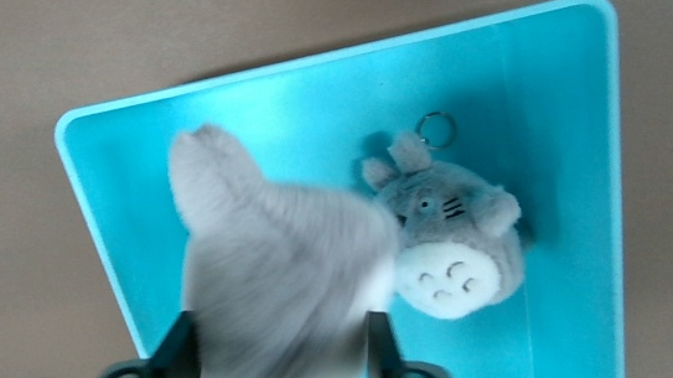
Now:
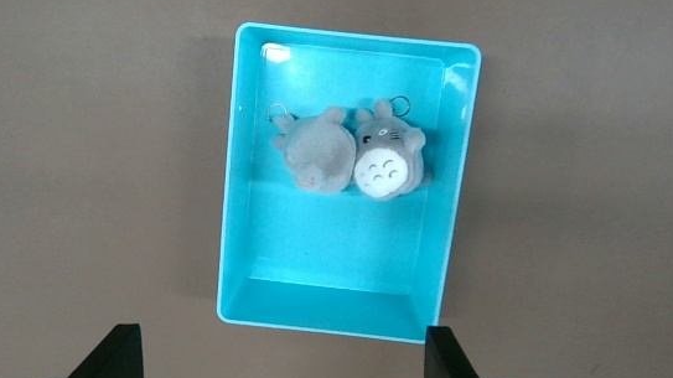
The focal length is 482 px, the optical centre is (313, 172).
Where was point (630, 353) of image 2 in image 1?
out of view
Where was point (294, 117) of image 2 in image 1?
hidden
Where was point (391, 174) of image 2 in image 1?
[466, 285]
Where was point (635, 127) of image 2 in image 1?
out of view
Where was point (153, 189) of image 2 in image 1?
[83, 373]
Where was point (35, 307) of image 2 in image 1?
out of view
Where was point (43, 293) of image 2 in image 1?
out of view
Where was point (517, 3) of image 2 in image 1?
out of view
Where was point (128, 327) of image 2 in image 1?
on the gripper
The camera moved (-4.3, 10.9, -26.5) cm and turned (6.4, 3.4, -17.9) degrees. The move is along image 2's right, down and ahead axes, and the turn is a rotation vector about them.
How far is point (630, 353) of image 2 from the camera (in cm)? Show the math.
Match in image 1: out of view, so can't triangulate
Depth by eye ~ 63.0 cm
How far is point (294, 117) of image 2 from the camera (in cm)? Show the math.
Match in image 1: hidden, so can't triangulate
Depth by eye ~ 58.3 cm
